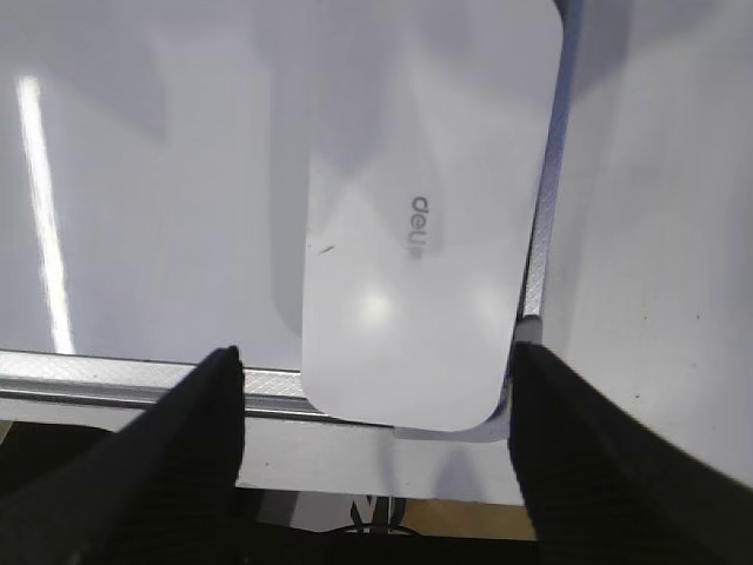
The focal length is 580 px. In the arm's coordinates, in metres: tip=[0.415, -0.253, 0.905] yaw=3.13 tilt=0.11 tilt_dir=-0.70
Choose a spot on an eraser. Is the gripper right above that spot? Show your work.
Eraser: at (424, 225)
Where the gripper would land: (384, 295)
Error right in the image ~ 0.011 m
Error up in the image ~ 0.020 m
Image right, in the arm's axes = (cos(yaw), sin(yaw)) = (cos(3.13), sin(3.13)) = (-1.000, 0.012)
Image up, in the arm's axes = (-sin(yaw), cos(yaw)) = (-0.012, -1.000)
Move = error right * image right + error up * image up = 0.011 * (-1.000, 0.012) + 0.020 * (-0.012, -1.000) = (-0.011, -0.020) m
New position = tip + move = (0.415, -0.253) + (-0.011, -0.020) = (0.404, -0.273) m
Distance to move = sqrt((-0.011)**2 + (-0.020)**2) = 0.023 m
Lined up (within 0.02 m)? 0.023 >= 0.02, so no
